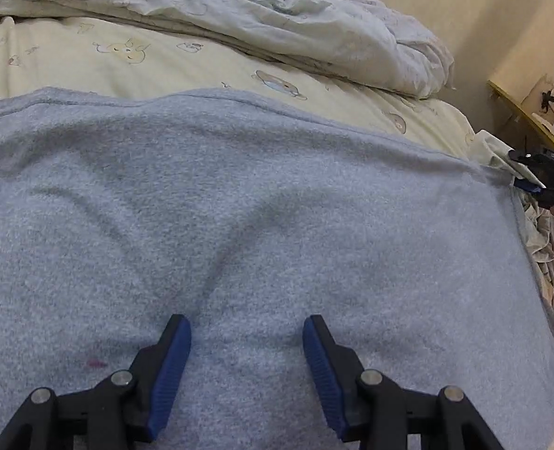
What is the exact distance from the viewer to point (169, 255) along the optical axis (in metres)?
0.108

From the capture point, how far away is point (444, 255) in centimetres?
18.1

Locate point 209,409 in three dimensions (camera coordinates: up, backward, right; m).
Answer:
(-0.065, -0.085, -0.023)

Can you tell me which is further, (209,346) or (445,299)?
(445,299)

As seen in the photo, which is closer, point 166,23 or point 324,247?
point 324,247

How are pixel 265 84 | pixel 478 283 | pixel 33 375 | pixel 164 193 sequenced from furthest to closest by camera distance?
1. pixel 265 84
2. pixel 478 283
3. pixel 164 193
4. pixel 33 375

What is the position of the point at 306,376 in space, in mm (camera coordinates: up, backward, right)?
(-58, -101, 13)

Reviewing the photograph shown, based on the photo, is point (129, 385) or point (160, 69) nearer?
point (129, 385)

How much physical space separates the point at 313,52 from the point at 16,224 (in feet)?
1.116

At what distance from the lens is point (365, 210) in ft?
0.544

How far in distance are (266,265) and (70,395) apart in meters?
0.093

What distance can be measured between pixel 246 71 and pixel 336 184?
0.552 ft

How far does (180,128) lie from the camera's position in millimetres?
137

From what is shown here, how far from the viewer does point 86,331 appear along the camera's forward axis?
0.082 meters

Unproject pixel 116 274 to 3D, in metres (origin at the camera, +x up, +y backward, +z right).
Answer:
(-0.018, -0.097, -0.061)

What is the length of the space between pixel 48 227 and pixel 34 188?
2.8 cm

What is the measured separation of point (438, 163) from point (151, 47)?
0.989 feet

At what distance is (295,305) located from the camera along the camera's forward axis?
118 mm

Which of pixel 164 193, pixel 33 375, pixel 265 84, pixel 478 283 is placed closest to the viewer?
pixel 33 375

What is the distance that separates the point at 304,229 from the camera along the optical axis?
0.142 m

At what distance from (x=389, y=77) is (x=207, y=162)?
36.5 centimetres

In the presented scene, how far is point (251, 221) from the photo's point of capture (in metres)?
0.130

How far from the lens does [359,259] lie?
14.4cm
